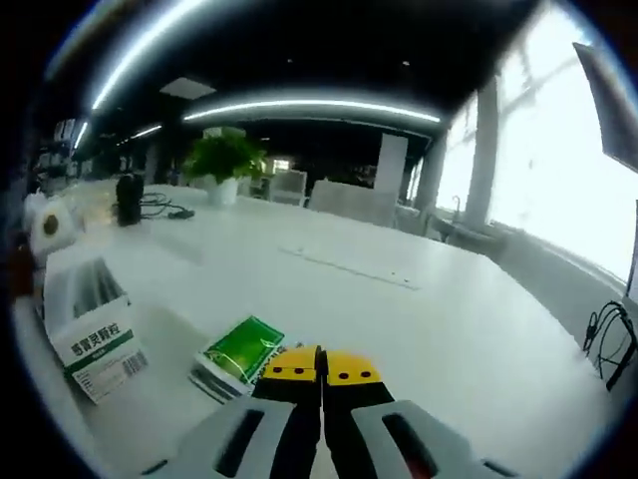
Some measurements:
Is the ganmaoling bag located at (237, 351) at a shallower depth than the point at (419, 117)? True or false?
true
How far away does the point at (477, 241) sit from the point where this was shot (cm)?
124.3cm
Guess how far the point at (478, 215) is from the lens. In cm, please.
178.4cm
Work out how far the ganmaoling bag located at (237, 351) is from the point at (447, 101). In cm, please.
377.8cm
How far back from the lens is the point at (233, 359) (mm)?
125mm
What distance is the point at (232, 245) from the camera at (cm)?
40.2cm
